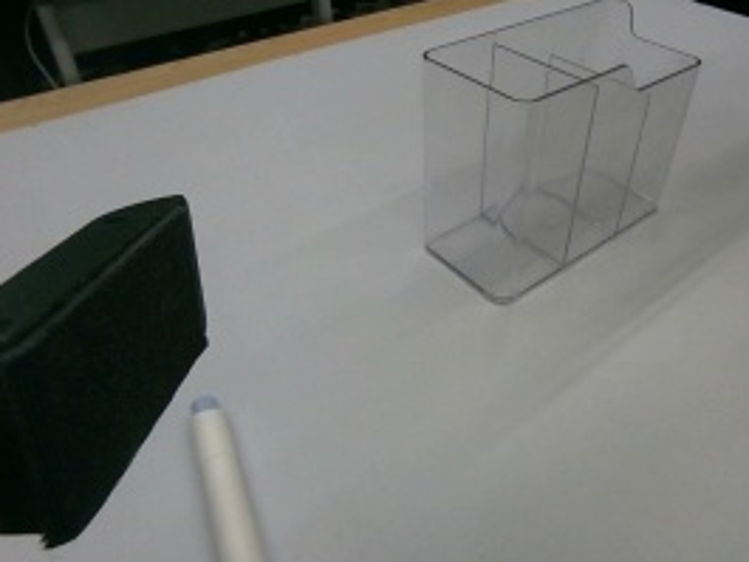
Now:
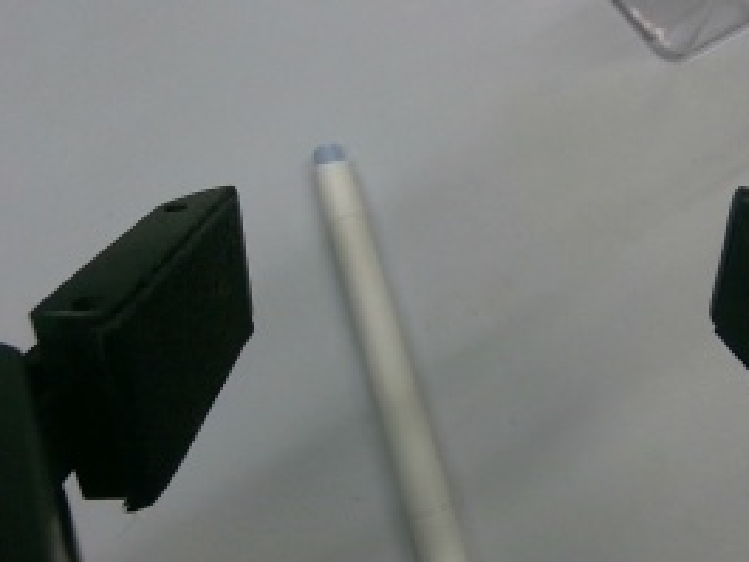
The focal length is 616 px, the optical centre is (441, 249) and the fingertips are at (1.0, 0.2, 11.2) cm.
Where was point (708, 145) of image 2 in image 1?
[541, 363]
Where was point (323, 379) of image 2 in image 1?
out of view
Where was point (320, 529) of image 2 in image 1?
out of view
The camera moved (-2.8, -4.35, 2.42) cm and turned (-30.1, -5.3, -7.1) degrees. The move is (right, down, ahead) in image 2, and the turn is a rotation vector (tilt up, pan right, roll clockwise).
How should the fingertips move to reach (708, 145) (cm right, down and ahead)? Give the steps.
In image 1: (541, 363)
Lens distortion: small
With the camera's turn undone = (541, 363) rotated by (30.1, 5.3, 7.1) degrees = (612, 46)
Shift in y = 46 - 145 = -99 px
Pixels from centre = 46 - 249 = -203 px
Depth = (focal length · move down - pixels from centre · move ahead) / shift = (616 · (-4.35) - (-203) · 2.42) / (-99) = (-2679.6 - (-491.26)) / (-99) = -2188.34 / (-99) = 22.1 cm
Right of the camera = (x - centre x) · depth / focal length = (708 - 441) · 22.1 / 616 = 9.6 cm
Down from the camera = (y - centre y) · depth / focal length = (145 - 249) · 22.1 / 616 = -3.7 cm
From the fingertips = (right, down, depth) - fingertips = (9.6, -3.7, 22.1) - (1.0, 0.2, 11.2) = (8.6, -3.9, 10.9) cm
Between the fingers? no
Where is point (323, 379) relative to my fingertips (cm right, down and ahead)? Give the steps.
In image 1: out of view, so can't triangulate
Depth ≈ 19.2 cm
Right of the camera = (x - centre x) · depth / focal length = (323 - 441) · 19.2 / 616 = -3.7 cm
Down from the camera = (y - centre y) · depth / focal length = (379 - 249) · 19.2 / 616 = 4.1 cm
From the fingertips = (right, down, depth) - fingertips = (-3.7, 4.1, 19.2) - (1.0, 0.2, 11.2) = (-4.7, 3.9, 8.0) cm
Between the fingers? no
